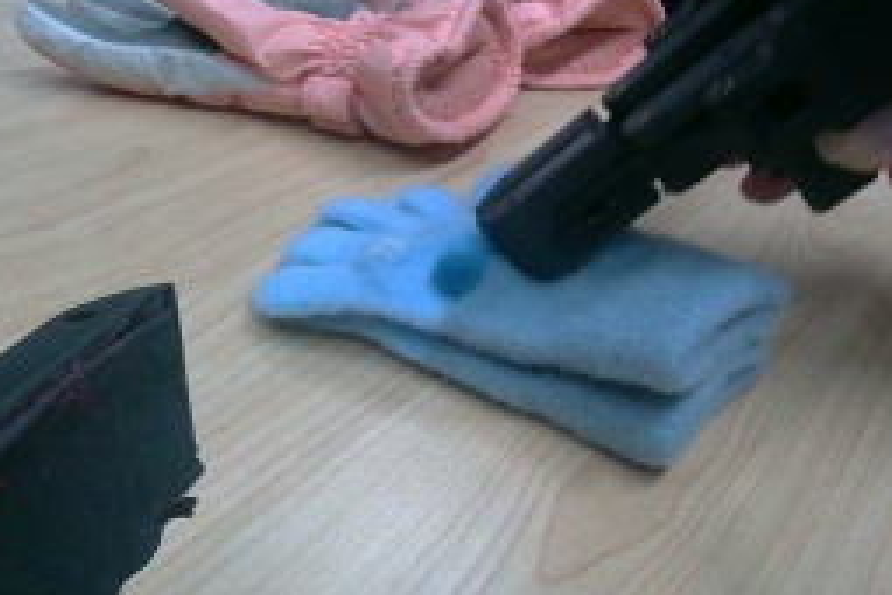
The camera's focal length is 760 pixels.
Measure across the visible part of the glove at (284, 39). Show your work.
Actual span ≈ 20.0 cm
Opposite edges: (70, 2), (515, 80)
Apparent span = √((515 - 70)² + (80 - 2)²) = 452 px
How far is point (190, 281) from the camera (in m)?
0.223
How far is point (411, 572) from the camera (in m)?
0.149
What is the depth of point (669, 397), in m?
0.175
